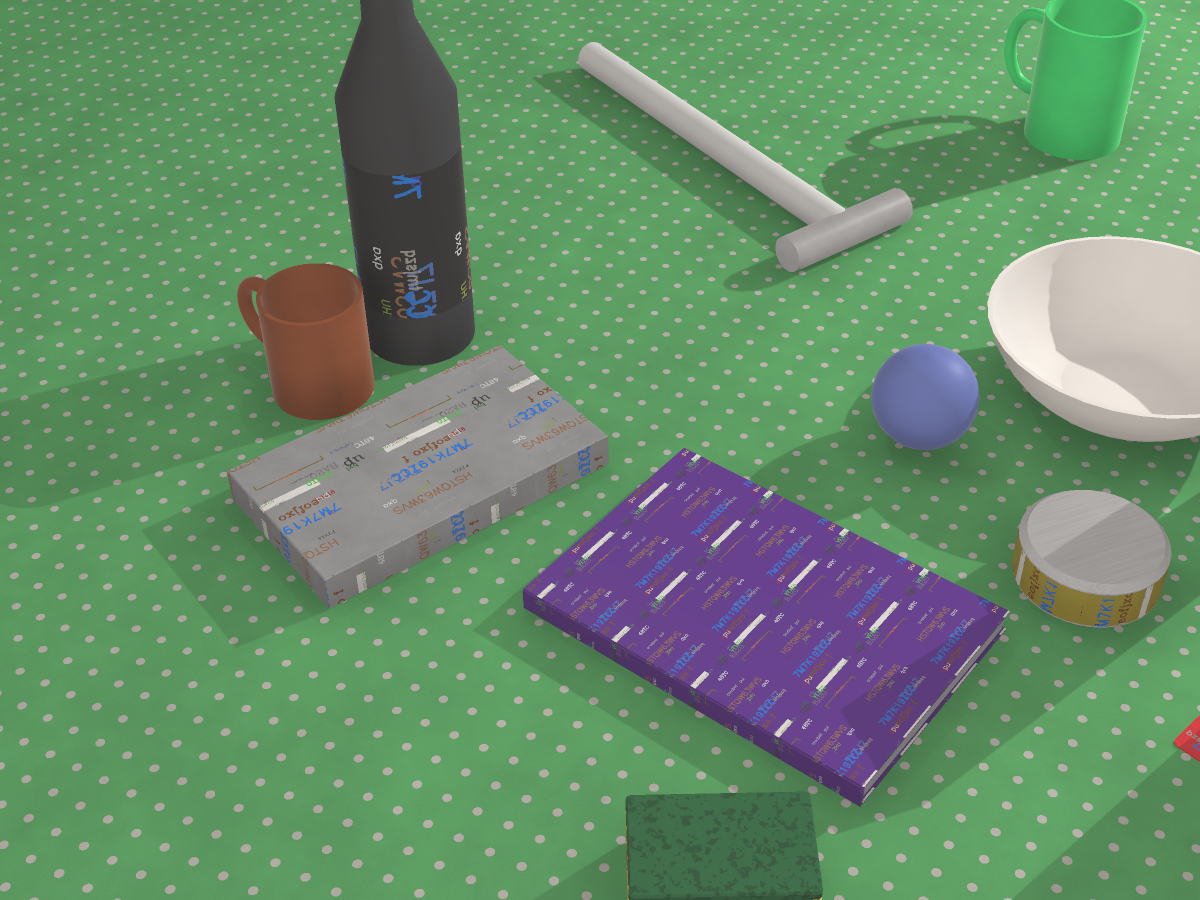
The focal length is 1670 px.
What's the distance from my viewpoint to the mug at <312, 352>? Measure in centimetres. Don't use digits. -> one hundred five centimetres
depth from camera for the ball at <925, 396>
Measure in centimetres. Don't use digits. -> one hundred two centimetres
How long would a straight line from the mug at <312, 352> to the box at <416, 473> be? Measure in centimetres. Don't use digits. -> eleven centimetres
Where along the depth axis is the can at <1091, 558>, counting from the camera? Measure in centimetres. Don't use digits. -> ninety-four centimetres
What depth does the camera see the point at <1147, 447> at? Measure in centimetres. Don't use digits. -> one hundred six centimetres
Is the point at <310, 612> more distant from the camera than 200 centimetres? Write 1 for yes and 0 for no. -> 0
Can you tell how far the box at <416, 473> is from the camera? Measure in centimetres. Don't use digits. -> one hundred one centimetres
